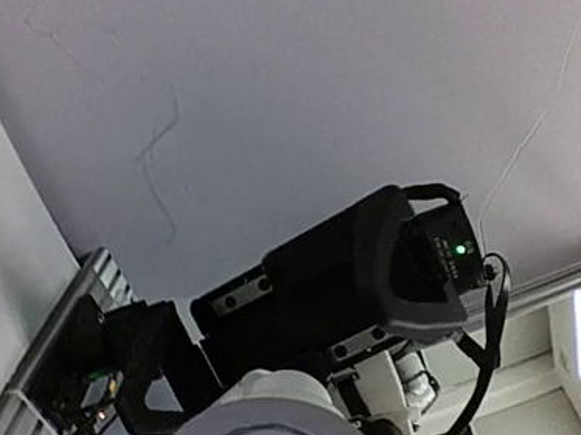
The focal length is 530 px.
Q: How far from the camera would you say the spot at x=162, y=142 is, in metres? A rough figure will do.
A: 0.68
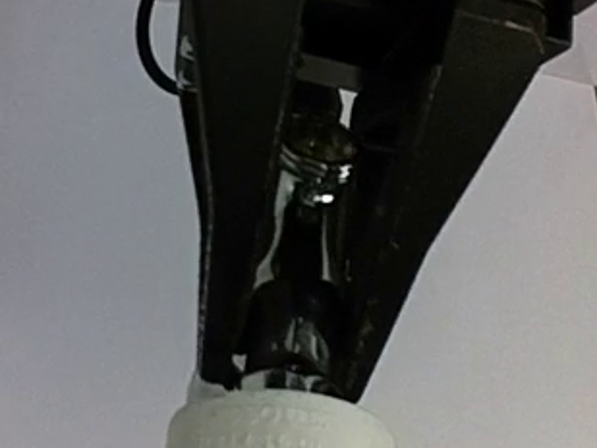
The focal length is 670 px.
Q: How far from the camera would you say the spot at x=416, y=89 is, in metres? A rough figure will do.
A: 0.11
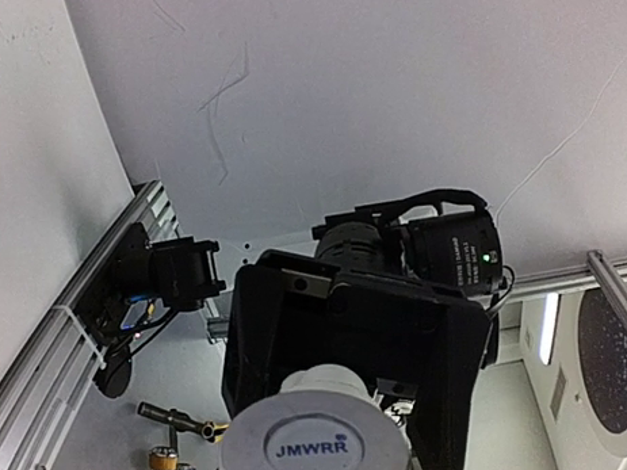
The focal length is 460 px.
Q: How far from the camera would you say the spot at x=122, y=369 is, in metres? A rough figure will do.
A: 0.55
